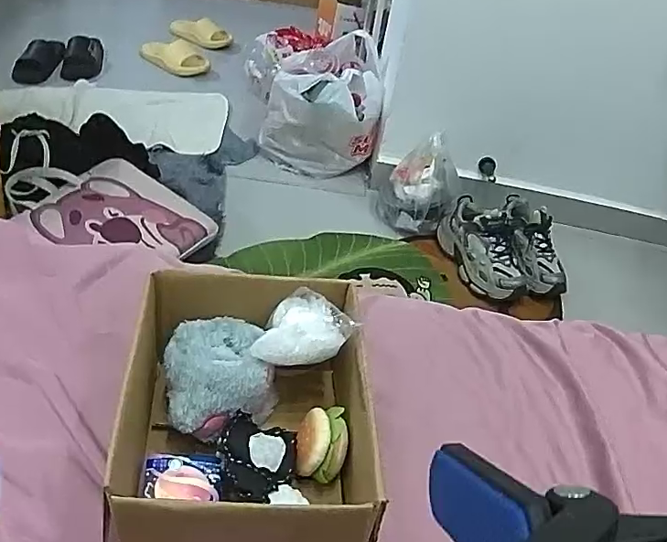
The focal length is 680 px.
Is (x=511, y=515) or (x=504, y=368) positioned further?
(x=504, y=368)

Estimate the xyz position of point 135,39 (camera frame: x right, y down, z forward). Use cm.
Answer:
(-62.1, -75.9, 205.9)

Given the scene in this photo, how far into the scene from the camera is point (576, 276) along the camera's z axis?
149.1 cm

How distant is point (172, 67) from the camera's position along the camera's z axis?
186.1 cm

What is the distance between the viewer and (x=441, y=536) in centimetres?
44.9

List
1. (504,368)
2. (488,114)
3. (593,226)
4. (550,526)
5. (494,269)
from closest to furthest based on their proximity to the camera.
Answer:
(550,526)
(504,368)
(494,269)
(488,114)
(593,226)

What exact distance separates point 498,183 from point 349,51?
18.28 inches

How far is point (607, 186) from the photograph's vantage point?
62.73 inches

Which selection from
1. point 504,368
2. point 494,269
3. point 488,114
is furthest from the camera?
point 488,114

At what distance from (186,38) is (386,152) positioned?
2.911ft

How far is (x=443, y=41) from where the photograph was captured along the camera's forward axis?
1.41 metres

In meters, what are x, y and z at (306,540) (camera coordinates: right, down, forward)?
(-0.011, 0.149, 0.358)

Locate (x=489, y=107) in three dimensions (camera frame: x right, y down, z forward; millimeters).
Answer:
(362, -368, 1493)

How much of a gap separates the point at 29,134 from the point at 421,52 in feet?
2.77

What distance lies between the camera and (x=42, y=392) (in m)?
0.48

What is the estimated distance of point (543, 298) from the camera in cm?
138.3

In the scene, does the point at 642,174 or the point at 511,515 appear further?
the point at 642,174

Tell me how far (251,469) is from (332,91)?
113.9 centimetres

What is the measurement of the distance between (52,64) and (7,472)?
1.64 meters

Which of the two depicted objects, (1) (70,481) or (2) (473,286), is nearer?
(1) (70,481)

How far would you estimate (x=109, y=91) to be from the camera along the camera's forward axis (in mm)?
1724

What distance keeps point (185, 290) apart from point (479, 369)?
0.26 meters

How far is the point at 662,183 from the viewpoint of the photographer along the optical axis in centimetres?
157.3
